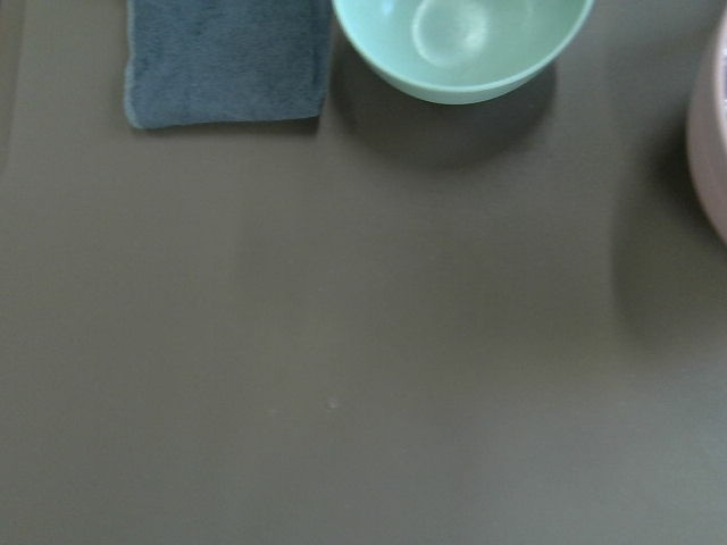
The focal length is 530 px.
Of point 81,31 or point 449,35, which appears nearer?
point 449,35

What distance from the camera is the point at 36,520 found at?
0.31m

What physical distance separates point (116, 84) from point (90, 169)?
0.06 meters

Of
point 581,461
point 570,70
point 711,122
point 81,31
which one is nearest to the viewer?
point 711,122

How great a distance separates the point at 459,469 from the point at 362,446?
0.06m

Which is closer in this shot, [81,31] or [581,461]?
[581,461]

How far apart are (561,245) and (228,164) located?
0.674 feet

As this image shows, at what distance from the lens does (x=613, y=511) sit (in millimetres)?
278

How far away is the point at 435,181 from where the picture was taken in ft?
1.02

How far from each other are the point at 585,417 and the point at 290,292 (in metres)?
0.18

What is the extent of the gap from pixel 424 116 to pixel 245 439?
0.22m

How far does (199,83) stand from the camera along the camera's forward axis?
33.3 cm

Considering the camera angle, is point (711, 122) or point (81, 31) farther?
point (81, 31)

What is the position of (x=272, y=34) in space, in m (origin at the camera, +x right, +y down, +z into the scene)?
(-0.059, -0.150, 0.333)

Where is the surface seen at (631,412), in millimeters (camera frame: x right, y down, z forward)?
(144, 77, 283)

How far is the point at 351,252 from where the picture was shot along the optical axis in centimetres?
31.2

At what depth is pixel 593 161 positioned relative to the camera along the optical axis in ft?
0.99

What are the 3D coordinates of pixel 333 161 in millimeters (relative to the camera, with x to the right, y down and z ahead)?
(-19, -67, 320)

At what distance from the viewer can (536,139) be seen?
30.7 cm

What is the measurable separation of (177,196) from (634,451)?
302mm

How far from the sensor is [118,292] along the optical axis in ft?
1.07

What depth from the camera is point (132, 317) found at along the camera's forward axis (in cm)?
32.3

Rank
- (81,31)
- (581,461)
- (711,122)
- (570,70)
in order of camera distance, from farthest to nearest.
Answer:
(81,31) → (570,70) → (581,461) → (711,122)
